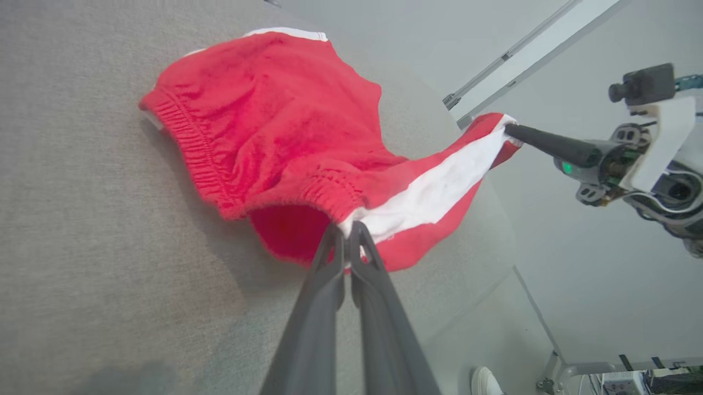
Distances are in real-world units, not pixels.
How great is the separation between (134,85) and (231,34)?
141 millimetres

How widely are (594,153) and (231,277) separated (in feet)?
0.992

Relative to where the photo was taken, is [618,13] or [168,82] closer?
[168,82]

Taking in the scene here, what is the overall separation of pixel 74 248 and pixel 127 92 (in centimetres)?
10.9

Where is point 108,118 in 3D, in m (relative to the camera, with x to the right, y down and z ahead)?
(-0.148, -0.055, 0.160)

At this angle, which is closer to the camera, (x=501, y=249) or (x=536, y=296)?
(x=501, y=249)

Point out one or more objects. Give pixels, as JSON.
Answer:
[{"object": "garment", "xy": [275, 114]}]

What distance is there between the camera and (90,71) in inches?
6.50

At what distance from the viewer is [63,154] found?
13.7 cm

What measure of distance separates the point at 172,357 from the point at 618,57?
1300 mm

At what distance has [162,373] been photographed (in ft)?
0.438

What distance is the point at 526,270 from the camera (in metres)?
1.059

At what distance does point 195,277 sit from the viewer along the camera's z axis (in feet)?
0.518

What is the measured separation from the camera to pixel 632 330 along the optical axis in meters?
0.866

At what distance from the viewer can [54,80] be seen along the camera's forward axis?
0.488ft

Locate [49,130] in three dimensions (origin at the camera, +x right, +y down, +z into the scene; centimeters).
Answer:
(-16.2, -4.2, 13.8)

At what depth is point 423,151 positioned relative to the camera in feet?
1.458
